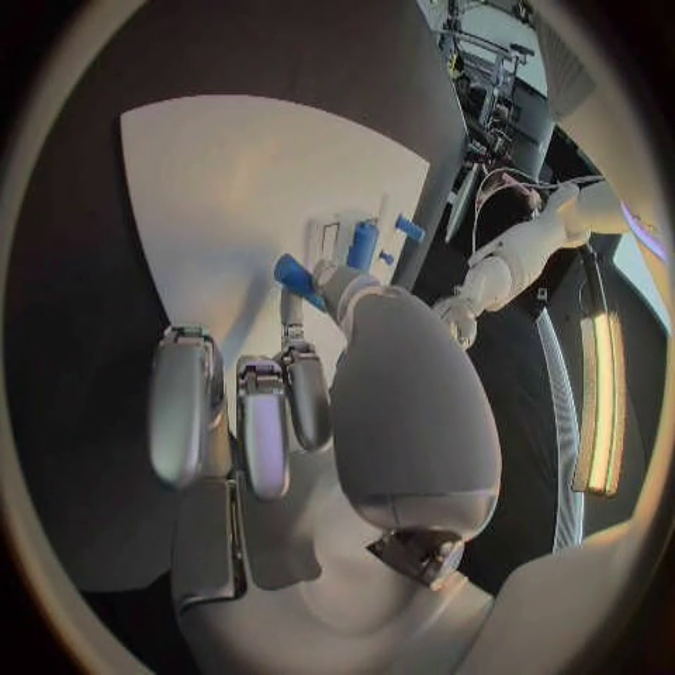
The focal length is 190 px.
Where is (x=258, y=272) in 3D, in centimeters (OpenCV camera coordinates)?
(-5.2, -3.6, 12.2)

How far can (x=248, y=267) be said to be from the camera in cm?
11.4

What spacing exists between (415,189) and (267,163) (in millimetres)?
280

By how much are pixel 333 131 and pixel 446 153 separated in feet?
1.326

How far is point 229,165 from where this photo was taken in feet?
0.235

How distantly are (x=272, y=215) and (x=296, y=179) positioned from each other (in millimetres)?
25

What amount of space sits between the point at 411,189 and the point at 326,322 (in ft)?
0.721

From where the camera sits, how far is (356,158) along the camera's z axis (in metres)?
0.136

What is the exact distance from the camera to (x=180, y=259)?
7.6 cm

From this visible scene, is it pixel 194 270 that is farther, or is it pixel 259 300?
pixel 259 300

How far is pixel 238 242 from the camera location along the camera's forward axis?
0.099m

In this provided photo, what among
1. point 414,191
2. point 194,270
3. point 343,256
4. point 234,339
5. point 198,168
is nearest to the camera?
point 198,168

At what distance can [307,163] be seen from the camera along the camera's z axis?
0.106 m

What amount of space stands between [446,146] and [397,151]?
270 mm

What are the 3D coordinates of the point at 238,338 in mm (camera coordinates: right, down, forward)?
(-74, 1, 136)

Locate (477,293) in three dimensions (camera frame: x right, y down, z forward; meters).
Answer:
(0.302, -0.072, 0.327)

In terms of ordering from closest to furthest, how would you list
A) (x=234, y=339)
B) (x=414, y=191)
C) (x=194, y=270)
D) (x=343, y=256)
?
(x=194, y=270) → (x=234, y=339) → (x=343, y=256) → (x=414, y=191)

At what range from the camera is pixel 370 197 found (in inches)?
7.11

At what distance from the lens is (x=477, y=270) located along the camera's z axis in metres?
0.332

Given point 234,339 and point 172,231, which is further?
point 234,339

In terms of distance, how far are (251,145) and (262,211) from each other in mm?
33

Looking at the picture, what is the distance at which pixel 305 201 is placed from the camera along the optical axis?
0.123 metres

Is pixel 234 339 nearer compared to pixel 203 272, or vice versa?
pixel 203 272
